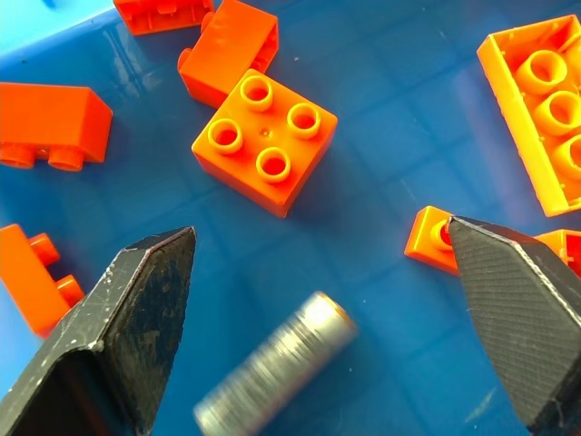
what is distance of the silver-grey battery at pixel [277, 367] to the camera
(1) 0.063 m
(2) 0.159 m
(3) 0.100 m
(3) 0.100 m
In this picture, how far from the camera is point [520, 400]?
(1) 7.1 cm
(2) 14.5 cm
(1) 7.1 cm
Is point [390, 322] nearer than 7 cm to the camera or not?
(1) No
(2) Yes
(1) No
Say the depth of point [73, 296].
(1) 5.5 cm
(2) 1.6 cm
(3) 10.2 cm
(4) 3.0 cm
(3) 10.2 cm
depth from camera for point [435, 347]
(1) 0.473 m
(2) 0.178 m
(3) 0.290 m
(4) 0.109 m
(4) 0.109 m
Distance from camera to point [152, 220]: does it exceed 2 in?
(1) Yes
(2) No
(1) Yes
